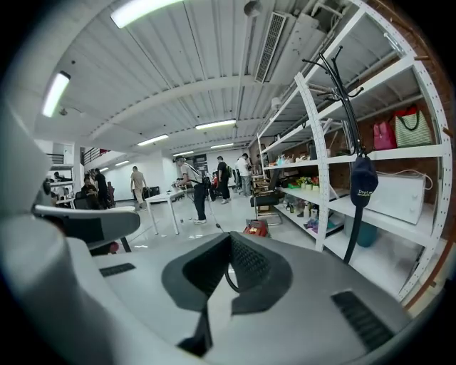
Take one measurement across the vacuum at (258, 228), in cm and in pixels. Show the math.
True span ≈ 23.8 cm
Opposite edges: (245, 228), (268, 228)
Apparent span = 268 − 245 = 23 px
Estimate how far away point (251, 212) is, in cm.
254.6
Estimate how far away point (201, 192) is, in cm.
225.8
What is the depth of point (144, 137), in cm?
350.9
